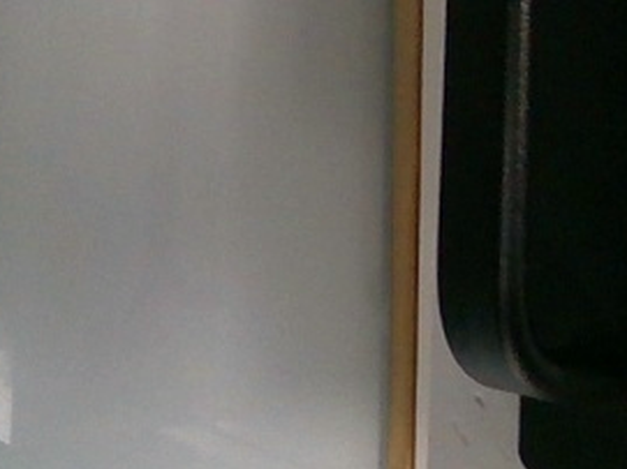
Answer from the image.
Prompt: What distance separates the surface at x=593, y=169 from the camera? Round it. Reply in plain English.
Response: 15 centimetres.

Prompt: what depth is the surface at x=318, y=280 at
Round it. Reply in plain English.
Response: Roughly 33 centimetres from the viewpoint.

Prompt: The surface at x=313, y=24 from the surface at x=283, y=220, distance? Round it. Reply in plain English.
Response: roughly 7 centimetres

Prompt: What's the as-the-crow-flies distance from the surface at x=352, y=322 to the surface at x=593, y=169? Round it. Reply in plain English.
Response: Best guess: 20 centimetres.

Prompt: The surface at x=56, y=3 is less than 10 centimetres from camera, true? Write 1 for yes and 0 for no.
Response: 0

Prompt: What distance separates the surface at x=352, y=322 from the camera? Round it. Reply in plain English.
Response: Its depth is about 34 centimetres.

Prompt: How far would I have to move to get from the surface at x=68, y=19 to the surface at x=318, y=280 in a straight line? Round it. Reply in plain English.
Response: About 13 centimetres, straight-line.

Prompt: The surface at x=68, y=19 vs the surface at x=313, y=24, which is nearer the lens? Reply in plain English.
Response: The surface at x=68, y=19 is closer to the camera.

